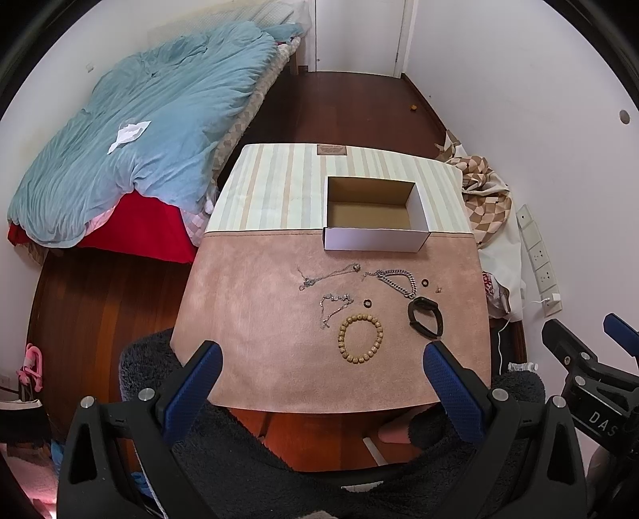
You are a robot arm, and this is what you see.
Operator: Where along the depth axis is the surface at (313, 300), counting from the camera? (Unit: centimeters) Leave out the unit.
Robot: 40.4
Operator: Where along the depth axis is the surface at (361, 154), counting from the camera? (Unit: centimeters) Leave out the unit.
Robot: 56.8
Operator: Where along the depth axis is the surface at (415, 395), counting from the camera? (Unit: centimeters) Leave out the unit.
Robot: 33.4
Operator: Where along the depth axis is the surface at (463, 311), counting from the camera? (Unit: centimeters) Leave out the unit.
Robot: 39.3
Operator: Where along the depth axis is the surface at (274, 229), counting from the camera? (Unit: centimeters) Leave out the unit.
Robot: 46.5
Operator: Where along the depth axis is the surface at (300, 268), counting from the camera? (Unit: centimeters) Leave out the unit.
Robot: 42.8
